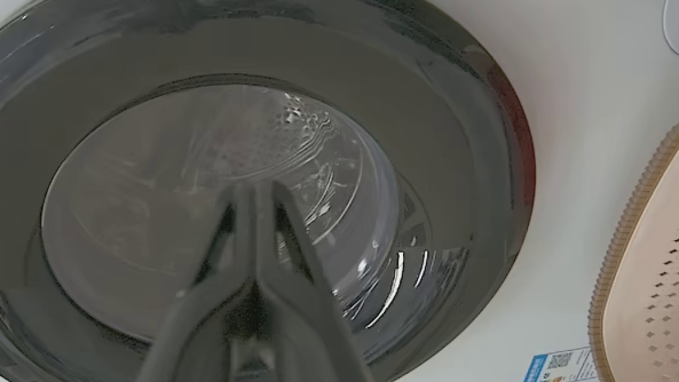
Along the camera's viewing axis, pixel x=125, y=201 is 48 centimetres out.
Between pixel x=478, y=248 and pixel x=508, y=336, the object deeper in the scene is pixel x=508, y=336.
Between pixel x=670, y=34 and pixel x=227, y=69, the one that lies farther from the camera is pixel x=670, y=34.
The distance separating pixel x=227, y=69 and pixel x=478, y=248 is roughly 27 centimetres.
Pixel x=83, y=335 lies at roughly 52 centimetres from the camera.
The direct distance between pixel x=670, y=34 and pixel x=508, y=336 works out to 34 centimetres.
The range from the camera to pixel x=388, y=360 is 58 centimetres.
